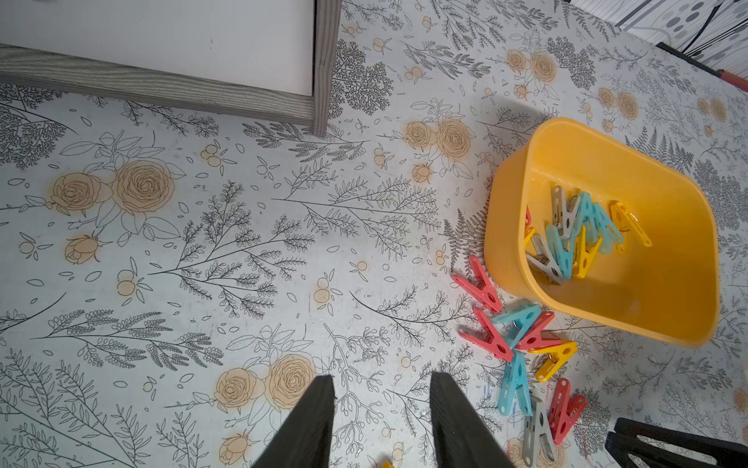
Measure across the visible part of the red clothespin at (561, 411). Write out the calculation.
Physical size: about 3.0 cm
Opposite edges: (551, 405), (576, 421)
Size in the image = sqrt((576 - 551)^2 + (421 - 405)^2) = 30 px
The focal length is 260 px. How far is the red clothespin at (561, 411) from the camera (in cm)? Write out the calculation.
Distance = focal length * physical size / size in the image = 260 * 3.0 / 30 = 26.0 cm
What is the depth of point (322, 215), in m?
0.231
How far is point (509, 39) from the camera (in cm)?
31.5
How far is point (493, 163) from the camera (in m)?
0.285
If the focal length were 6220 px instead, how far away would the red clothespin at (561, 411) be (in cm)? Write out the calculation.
Distance = focal length * physical size / size in the image = 6220 * 3.0 / 30 = 622.0 cm
